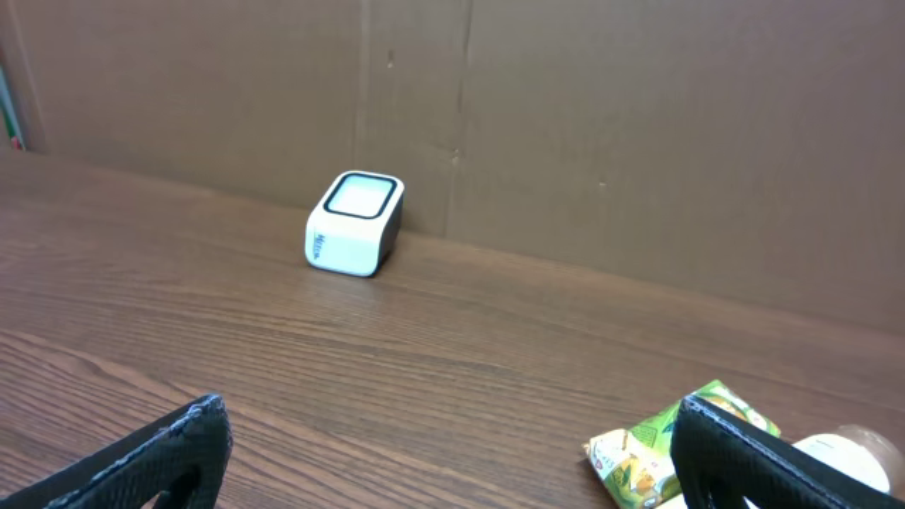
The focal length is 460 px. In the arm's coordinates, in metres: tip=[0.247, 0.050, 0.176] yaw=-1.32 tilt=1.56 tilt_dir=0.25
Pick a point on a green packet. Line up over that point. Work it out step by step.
Green packet: at (627, 453)
Spot straight below the gripper: below the image
Error right in the image ≈ 0.127 m
Error up in the image ≈ 0.133 m
Image right, in the arm's axes = (cos(yaw), sin(yaw)) = (cos(-1.32), sin(-1.32)) = (0.248, -0.969)
Image up, in the arm's axes = (-sin(yaw), cos(yaw)) = (0.969, 0.248)
Move = error right × image right + error up × image up = 0.127 × (0.248, -0.969) + 0.133 × (0.969, 0.248) = (0.160, -0.090) m
New position = tip + move = (0.247, 0.050) + (0.160, -0.090) = (0.407, -0.040) m
Length of the move = √(0.160² + (-0.090)²) = 0.184 m
Already lined up (within 0.02 m)? 0.184 ≥ 0.02, so no
